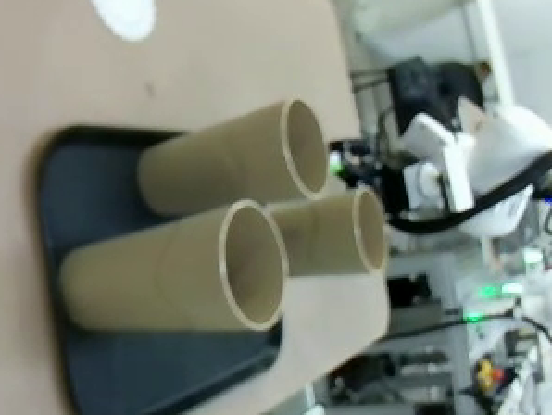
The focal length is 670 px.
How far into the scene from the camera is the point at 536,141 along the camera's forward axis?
82.4 centimetres

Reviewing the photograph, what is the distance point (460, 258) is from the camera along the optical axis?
8.017 feet

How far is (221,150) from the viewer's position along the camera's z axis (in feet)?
1.803

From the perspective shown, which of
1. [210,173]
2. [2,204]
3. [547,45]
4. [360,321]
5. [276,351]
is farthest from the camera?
[547,45]

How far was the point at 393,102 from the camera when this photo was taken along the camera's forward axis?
3.562 metres

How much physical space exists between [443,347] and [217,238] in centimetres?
213.9

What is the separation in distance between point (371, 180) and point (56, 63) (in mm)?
417

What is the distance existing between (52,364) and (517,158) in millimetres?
616

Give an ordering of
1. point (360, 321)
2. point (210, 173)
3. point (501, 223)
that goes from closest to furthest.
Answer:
point (210, 173), point (501, 223), point (360, 321)

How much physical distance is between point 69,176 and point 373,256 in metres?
0.312

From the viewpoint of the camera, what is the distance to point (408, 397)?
9.475ft

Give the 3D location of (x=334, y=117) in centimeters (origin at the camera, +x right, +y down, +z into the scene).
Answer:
(9.4, -14.3, 106.7)

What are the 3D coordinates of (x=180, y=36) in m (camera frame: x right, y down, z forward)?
(-0.101, -0.186, 0.709)

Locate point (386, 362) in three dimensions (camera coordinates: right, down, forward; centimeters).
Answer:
(50.3, 69.1, 296.6)

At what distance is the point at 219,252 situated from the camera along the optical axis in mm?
415

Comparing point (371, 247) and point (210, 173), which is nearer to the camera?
point (210, 173)

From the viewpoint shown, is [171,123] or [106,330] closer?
[106,330]

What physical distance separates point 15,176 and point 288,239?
27.1 centimetres

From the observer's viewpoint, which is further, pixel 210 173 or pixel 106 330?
pixel 210 173

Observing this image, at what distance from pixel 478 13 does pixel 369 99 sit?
2.665 ft

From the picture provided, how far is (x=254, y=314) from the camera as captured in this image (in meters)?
0.468

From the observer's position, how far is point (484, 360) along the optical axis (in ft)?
8.115

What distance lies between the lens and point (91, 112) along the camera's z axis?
56.5 centimetres
